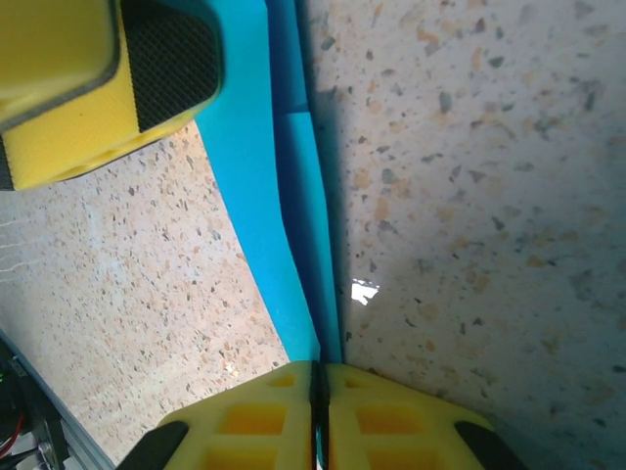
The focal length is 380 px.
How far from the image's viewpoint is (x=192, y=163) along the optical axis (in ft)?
0.36

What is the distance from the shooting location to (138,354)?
0.571 ft

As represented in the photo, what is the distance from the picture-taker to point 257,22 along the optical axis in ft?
0.25

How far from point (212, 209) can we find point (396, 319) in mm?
61

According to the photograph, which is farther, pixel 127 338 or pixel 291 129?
pixel 127 338

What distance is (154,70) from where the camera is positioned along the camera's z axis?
0.08 m

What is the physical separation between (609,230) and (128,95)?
3.52 inches

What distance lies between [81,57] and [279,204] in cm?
4.9

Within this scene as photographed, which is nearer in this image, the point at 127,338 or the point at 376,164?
the point at 376,164

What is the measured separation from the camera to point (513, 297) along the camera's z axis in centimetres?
6.2

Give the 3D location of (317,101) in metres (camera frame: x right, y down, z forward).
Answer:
(0.001, -0.028, 0.077)

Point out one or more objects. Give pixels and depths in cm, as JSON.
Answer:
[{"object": "paper", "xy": [284, 225], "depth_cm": 8.8}]

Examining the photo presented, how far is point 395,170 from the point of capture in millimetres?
70

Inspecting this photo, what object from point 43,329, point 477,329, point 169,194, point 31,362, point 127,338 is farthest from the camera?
point 31,362

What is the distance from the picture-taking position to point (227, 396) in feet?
0.23

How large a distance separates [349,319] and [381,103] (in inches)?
1.80

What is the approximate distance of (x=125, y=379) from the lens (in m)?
0.19

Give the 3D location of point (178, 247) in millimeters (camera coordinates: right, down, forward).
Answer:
(-45, 3, 127)
